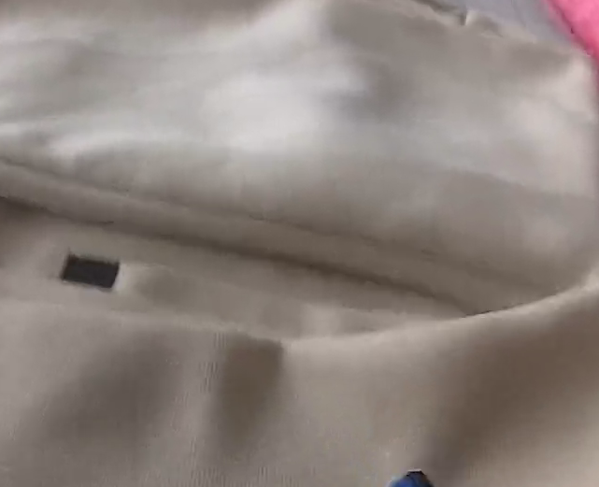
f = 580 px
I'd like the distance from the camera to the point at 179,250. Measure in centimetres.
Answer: 15.9 centimetres
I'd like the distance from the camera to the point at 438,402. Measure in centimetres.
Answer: 13.2 centimetres
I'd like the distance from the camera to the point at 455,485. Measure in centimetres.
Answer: 12.4 centimetres
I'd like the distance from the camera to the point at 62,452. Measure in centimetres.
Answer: 11.0 centimetres
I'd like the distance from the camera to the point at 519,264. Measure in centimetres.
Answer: 15.4 centimetres
